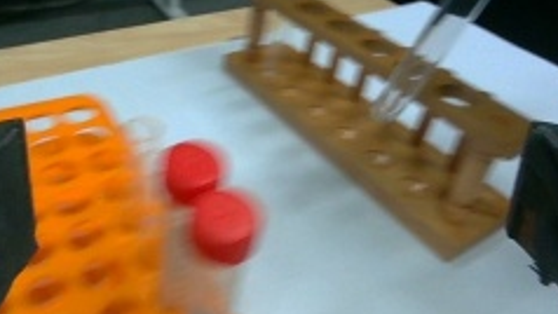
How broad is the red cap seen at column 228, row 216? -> 1.9 centimeters
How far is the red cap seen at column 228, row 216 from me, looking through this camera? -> 14.1 centimeters
